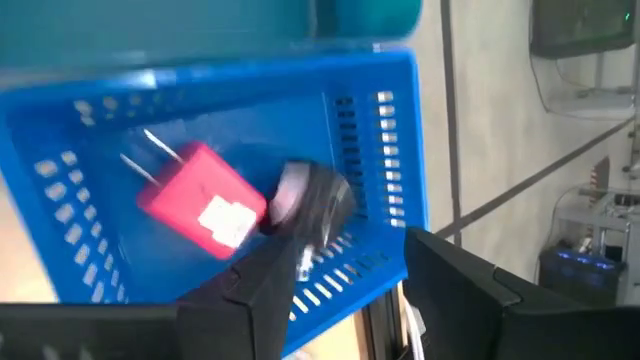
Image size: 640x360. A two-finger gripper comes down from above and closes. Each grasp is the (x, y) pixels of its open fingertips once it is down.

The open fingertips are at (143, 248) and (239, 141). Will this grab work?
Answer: Yes

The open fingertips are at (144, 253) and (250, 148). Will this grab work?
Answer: Yes

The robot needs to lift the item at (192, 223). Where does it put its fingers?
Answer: [[150, 242], [233, 146]]

